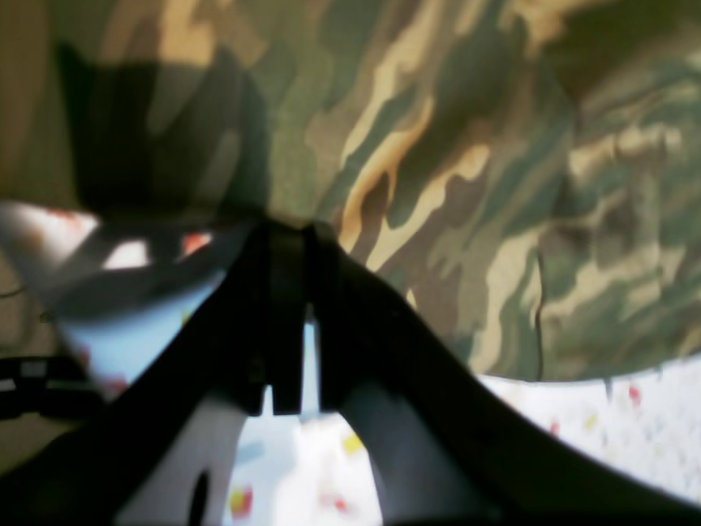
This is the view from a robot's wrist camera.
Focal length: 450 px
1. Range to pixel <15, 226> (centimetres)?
approximately 9.1 centimetres
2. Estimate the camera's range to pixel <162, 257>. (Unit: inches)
approximately 4.1 inches
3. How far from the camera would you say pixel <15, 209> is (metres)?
approximately 0.090 metres
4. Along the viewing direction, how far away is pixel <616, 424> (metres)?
approximately 0.259 metres
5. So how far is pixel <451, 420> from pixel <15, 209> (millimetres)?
approximately 97 millimetres
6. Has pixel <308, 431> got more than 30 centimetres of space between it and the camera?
no
